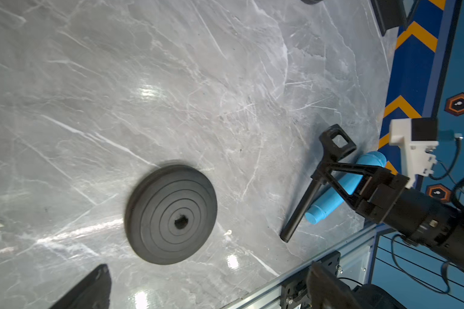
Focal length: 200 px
Q: lateral offset of the black pole seen at (306, 201) from the end effector's fingertips. (in mm) Roughly is fine.
right 168

How much further along its pointing direction must the tool tip go to reach the level of the black pole seen at (306, 201) (mm)? Roughly is fine. Just the number.
225

